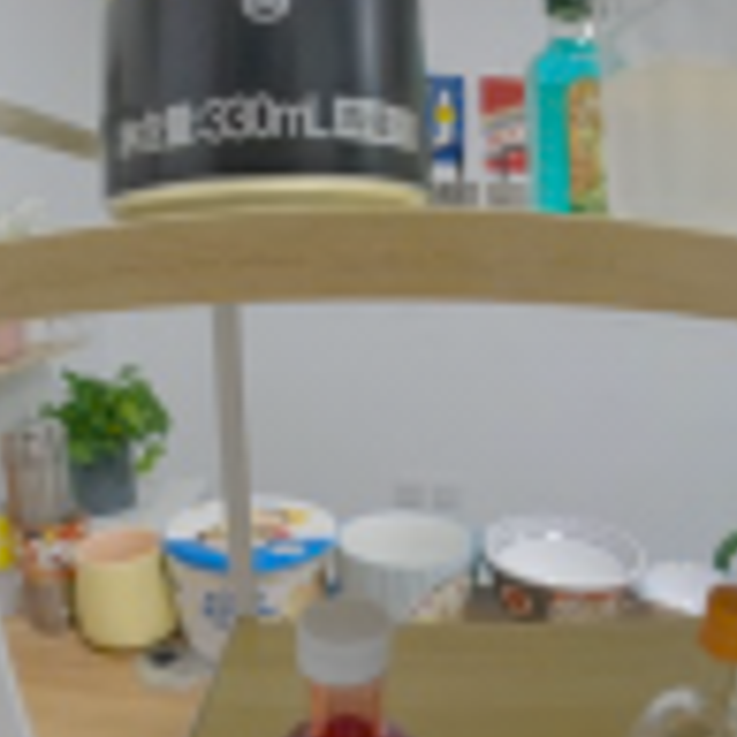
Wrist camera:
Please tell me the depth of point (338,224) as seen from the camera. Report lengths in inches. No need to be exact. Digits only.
3
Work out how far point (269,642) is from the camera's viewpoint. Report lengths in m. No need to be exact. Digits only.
0.28
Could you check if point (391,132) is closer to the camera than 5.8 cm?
no
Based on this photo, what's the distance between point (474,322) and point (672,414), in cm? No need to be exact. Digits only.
70
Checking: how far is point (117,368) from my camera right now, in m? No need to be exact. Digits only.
1.93
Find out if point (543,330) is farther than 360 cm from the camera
no
